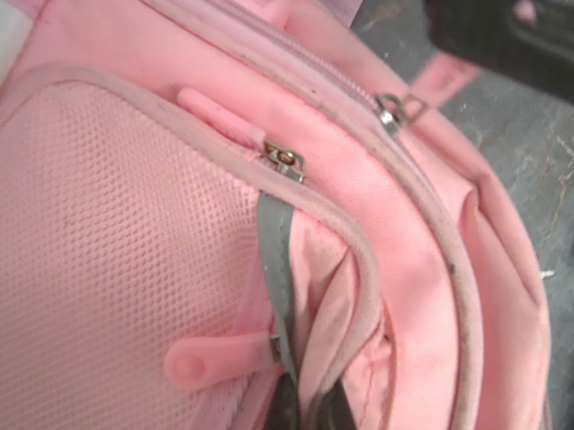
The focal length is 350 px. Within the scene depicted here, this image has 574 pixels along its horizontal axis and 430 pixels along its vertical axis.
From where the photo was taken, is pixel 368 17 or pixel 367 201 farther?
pixel 368 17

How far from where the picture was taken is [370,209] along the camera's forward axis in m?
0.100

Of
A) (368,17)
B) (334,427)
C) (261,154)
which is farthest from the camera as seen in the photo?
(368,17)

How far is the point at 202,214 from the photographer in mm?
100

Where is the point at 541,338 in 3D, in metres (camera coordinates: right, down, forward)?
(0.084, 0.038, 0.114)

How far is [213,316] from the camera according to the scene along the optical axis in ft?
0.333

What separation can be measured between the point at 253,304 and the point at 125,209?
4.4 cm

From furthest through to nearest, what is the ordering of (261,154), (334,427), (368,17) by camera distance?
(368,17) → (261,154) → (334,427)

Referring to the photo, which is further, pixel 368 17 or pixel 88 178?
pixel 368 17

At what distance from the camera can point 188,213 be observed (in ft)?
0.330

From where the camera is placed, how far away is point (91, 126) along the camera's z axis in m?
0.107

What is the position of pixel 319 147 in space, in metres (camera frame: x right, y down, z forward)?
(0.010, -0.018, 0.101)

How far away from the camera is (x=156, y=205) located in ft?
0.336

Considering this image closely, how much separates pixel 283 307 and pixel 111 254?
0.051 meters

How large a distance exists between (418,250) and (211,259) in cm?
5.9

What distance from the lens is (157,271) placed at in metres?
0.103

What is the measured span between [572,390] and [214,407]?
235 millimetres

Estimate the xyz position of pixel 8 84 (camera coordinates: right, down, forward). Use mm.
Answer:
(-90, -40, 118)

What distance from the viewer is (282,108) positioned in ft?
0.339

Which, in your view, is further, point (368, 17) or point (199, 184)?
point (368, 17)

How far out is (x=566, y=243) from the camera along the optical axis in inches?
8.90

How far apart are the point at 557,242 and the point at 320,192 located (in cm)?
21.3
